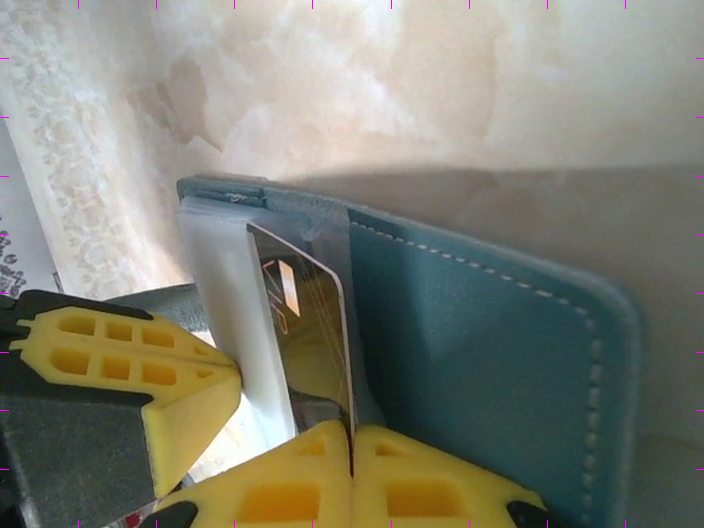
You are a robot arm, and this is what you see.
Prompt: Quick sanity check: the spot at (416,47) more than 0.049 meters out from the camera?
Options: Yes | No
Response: Yes

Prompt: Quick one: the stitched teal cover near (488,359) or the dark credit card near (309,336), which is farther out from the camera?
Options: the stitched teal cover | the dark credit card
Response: the dark credit card

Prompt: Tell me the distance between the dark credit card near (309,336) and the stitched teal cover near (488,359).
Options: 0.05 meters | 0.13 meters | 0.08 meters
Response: 0.05 meters

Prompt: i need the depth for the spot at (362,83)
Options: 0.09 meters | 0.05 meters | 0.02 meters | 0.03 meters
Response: 0.09 meters

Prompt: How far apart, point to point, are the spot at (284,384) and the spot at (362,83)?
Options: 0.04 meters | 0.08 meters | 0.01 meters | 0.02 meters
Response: 0.08 meters

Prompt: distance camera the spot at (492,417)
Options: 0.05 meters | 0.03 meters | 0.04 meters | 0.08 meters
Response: 0.08 meters

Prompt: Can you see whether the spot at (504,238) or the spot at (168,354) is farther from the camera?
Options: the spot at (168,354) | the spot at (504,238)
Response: the spot at (168,354)

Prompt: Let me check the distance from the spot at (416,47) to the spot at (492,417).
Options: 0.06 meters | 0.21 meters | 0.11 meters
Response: 0.06 meters

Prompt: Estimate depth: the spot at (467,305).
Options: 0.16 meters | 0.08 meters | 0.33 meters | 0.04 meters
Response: 0.08 meters

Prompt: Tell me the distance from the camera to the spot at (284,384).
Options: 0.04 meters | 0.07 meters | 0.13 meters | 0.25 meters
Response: 0.13 meters

